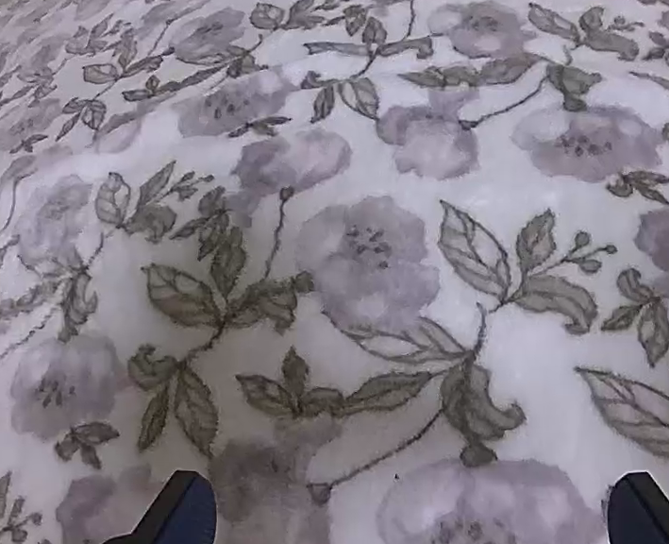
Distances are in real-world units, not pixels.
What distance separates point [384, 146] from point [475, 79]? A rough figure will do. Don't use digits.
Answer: sixty-nine millimetres
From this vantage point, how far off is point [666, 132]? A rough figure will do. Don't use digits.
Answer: two hundred sixty-one millimetres
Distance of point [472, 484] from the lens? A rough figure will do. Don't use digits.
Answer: one hundred ninety-three millimetres
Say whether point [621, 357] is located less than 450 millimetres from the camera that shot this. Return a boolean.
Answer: true
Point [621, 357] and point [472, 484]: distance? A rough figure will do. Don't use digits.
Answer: seventy-eight millimetres
